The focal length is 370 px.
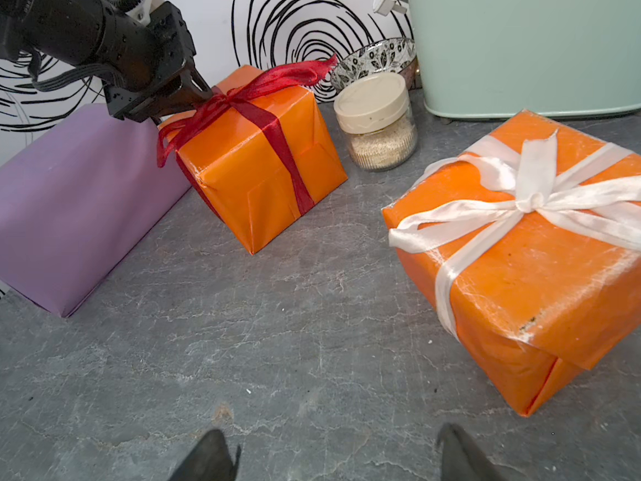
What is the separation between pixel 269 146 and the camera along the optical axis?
35.7 cm

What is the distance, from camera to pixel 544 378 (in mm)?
196

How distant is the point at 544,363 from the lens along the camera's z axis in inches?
7.37

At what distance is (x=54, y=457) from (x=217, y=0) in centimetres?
59.9

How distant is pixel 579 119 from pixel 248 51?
50.9 cm

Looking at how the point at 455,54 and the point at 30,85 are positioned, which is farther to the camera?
the point at 30,85

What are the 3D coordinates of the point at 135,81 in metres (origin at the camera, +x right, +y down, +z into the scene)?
(-0.168, -0.135, 0.340)

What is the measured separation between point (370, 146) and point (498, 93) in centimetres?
13.4

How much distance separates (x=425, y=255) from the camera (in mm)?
230

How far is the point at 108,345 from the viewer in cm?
40.9

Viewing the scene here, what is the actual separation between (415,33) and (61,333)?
513 millimetres

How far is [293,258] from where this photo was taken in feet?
1.260

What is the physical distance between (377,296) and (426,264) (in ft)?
0.302

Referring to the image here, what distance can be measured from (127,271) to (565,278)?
479mm

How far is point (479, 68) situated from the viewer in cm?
34.9

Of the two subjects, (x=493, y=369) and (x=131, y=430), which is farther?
(x=131, y=430)

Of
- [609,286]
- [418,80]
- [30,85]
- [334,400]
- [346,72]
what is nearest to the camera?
[609,286]

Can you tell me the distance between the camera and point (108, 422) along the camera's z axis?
1.122 feet

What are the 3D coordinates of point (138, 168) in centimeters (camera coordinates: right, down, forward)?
(-23.6, -8.7, 49.1)

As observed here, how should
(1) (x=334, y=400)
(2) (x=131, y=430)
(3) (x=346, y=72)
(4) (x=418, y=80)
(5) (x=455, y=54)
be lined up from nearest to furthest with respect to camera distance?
1. (1) (x=334, y=400)
2. (2) (x=131, y=430)
3. (5) (x=455, y=54)
4. (4) (x=418, y=80)
5. (3) (x=346, y=72)

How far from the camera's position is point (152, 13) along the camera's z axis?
0.349 m

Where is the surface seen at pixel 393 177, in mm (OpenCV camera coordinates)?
(81, -65, 404)

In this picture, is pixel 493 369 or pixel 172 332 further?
pixel 172 332
